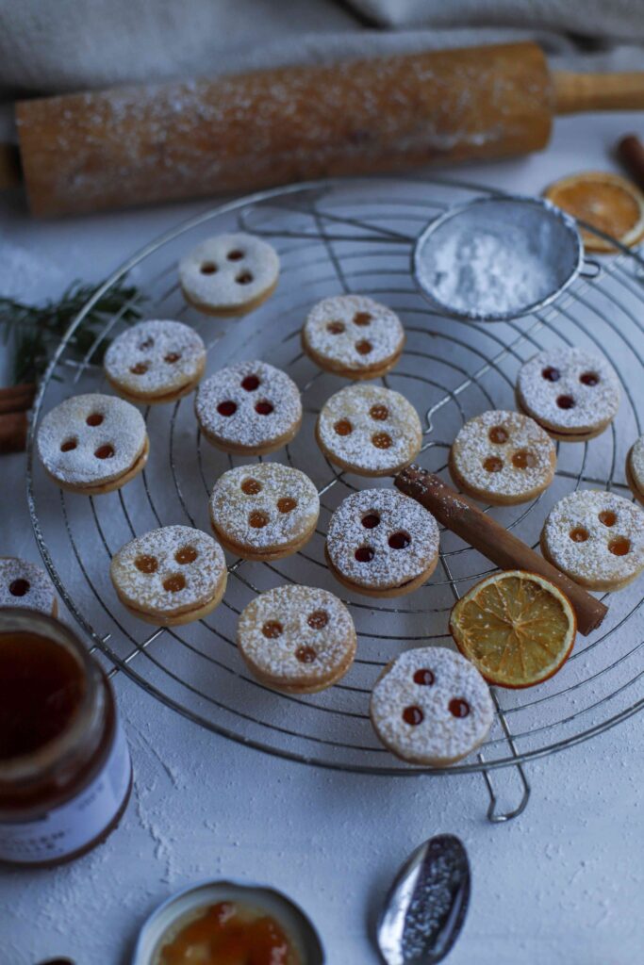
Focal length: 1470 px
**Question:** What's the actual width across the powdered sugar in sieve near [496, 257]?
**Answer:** Probably around 7.5 cm.

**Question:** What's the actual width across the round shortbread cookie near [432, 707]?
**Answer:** Probably around 4.3 cm.

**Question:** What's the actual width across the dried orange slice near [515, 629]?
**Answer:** Probably around 4.6 cm.

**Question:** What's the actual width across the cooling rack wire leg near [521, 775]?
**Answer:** Probably around 1.5 cm.

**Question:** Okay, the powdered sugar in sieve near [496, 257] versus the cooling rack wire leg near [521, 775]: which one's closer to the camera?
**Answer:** It's the cooling rack wire leg.

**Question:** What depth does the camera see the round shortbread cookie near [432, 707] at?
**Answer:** Close to 52.5 cm.

